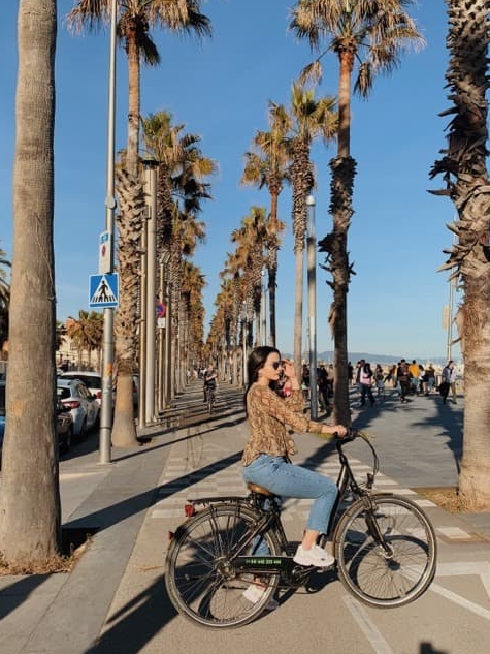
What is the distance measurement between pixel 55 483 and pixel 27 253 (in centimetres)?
199

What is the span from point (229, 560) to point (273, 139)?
89.3 feet

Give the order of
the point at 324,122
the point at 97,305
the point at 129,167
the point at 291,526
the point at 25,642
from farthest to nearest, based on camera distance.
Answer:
the point at 324,122
the point at 129,167
the point at 97,305
the point at 291,526
the point at 25,642

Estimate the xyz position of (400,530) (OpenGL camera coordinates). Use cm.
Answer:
(111, -145, -524)

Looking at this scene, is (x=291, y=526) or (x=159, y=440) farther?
(x=159, y=440)

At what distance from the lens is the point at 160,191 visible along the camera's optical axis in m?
28.4

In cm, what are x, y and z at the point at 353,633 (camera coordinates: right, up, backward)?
(69, -194, -470)

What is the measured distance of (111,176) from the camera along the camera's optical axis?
13.5 meters

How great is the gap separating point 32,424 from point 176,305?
37519 mm

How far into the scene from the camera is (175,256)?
40.1m

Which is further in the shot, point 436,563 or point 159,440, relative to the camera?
point 159,440

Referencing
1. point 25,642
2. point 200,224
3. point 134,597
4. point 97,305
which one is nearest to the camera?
point 25,642

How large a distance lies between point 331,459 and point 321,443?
2.81 meters

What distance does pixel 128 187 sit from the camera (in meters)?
16.2

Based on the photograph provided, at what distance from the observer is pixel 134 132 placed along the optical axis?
1652 centimetres

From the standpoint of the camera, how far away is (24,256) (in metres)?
6.32

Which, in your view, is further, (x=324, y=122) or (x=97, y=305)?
(x=324, y=122)

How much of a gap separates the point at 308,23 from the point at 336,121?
8460 mm

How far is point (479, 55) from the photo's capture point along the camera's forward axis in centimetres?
860

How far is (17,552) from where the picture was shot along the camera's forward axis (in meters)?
6.11

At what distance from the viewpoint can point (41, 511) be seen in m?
6.20

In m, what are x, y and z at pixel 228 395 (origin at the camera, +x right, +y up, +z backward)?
(-0.95, -3.92, -42.27)

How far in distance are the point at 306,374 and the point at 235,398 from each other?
7100 mm
